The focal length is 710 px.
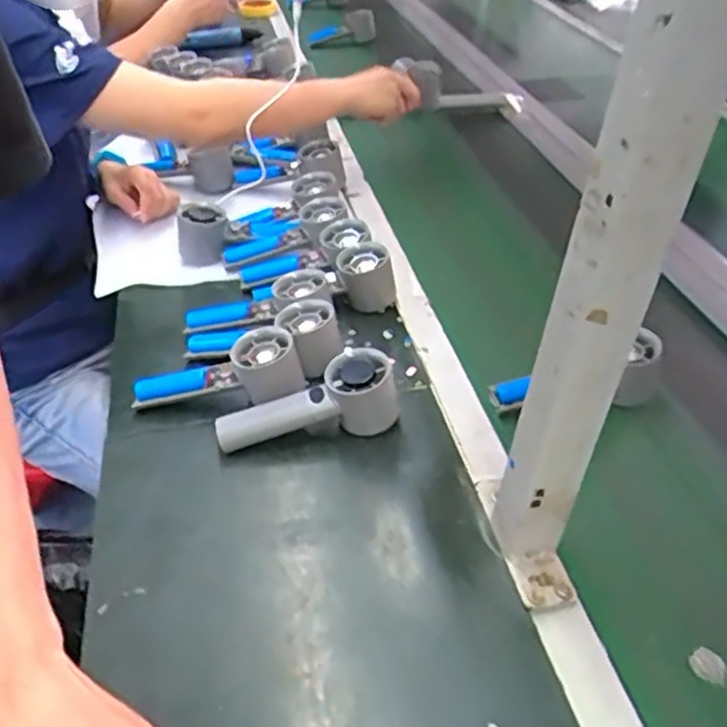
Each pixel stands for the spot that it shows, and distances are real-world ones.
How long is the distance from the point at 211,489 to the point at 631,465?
0.36 m

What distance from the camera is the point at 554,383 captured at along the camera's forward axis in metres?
0.43

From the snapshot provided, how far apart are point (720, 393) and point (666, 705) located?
1.134 feet

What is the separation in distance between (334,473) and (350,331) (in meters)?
0.19

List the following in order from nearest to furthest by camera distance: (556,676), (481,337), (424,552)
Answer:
(556,676)
(424,552)
(481,337)

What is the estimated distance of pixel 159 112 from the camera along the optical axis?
1.01 meters

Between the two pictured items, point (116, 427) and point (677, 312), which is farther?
point (677, 312)

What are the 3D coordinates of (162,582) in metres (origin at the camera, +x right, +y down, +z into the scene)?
(-0.148, 0.162, 0.525)

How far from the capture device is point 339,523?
1.856 ft

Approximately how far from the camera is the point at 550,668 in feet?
1.50

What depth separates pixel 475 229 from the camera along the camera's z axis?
113.4 centimetres

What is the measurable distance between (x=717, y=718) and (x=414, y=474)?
0.27 metres

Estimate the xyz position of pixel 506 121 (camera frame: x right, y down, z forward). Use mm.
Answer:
(251, -425, 1244)

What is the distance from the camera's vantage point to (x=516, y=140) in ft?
3.96

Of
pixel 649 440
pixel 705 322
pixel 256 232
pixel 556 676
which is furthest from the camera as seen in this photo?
pixel 256 232

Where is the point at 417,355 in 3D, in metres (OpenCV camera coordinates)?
(0.055, -0.008, 0.722)

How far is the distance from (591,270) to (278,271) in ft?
1.60

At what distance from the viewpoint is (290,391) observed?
65.7cm

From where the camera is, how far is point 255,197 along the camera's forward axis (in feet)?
3.29

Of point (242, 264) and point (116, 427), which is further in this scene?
point (242, 264)

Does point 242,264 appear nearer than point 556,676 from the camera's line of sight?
No

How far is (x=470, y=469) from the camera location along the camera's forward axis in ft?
1.96

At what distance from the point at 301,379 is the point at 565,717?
1.154 ft
